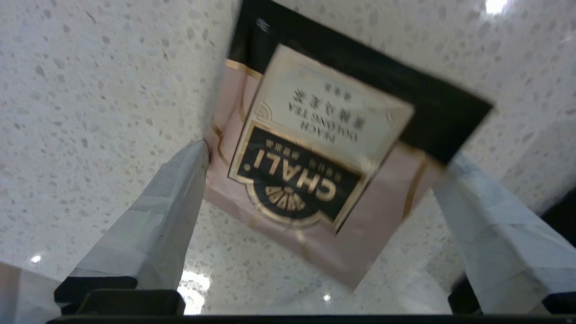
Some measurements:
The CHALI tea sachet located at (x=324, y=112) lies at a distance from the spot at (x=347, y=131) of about 11 mm.
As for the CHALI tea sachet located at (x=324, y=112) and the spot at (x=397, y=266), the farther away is the spot at (x=397, y=266).
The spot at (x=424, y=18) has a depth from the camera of 100 mm.
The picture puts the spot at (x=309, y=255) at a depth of 146 mm.
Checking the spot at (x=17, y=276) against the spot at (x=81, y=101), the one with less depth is the spot at (x=81, y=101).
